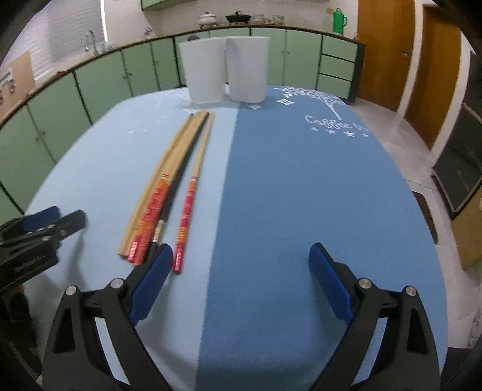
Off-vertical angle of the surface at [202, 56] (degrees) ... 5
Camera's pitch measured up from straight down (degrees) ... 40
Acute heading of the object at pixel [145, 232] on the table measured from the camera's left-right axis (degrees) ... 85
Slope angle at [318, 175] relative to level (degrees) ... 0
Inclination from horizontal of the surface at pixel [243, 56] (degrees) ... 85
